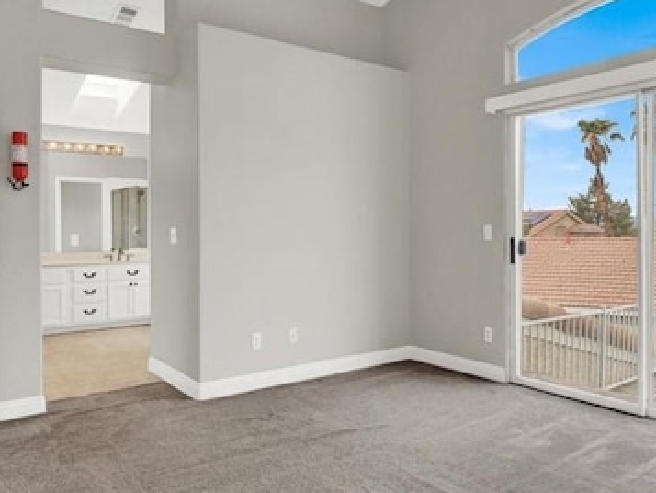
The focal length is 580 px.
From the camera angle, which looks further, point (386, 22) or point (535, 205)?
point (386, 22)

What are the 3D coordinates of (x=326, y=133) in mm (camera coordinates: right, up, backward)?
(-18, 953, -4846)

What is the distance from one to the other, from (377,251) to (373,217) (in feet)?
0.99

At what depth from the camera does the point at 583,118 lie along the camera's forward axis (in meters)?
4.27

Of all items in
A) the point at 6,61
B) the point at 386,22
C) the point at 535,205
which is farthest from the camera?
the point at 386,22

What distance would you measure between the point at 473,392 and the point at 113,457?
8.52 ft

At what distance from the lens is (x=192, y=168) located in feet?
14.0

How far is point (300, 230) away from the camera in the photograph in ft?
15.5

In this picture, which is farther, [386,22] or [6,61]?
[386,22]

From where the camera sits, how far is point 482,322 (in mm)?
4877

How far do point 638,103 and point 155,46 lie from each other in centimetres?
344

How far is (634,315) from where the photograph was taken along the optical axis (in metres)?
3.98

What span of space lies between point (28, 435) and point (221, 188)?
2.02 metres

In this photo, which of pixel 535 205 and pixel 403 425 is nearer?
pixel 403 425

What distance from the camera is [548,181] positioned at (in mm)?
4491

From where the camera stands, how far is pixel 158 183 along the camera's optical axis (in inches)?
186

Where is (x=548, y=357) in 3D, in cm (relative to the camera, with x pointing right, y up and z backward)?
(171, -86, -458)

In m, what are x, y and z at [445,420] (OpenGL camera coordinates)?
(0.77, -1.13, -3.86)

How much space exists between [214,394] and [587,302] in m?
2.79

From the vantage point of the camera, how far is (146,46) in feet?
14.0

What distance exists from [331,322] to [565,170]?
7.23 ft

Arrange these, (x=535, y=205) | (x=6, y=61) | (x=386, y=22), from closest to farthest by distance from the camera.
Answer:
(x=6, y=61) → (x=535, y=205) → (x=386, y=22)

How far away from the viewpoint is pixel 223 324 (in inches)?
170
